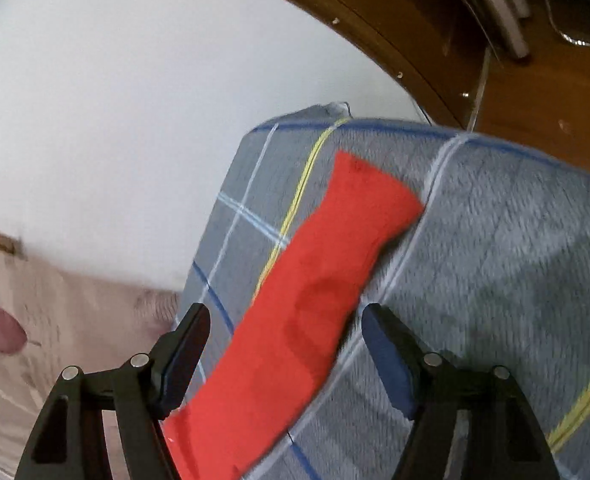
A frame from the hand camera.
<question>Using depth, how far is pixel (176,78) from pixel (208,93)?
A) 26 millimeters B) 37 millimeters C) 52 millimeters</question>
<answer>C</answer>
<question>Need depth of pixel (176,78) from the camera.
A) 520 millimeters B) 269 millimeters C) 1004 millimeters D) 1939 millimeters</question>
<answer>B</answer>
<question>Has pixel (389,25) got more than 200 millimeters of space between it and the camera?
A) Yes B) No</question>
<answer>A</answer>
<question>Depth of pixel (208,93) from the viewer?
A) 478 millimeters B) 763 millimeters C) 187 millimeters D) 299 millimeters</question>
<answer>D</answer>
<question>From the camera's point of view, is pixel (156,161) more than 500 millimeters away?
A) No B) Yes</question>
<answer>A</answer>
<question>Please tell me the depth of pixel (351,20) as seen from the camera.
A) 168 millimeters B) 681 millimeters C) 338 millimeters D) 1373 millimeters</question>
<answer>C</answer>
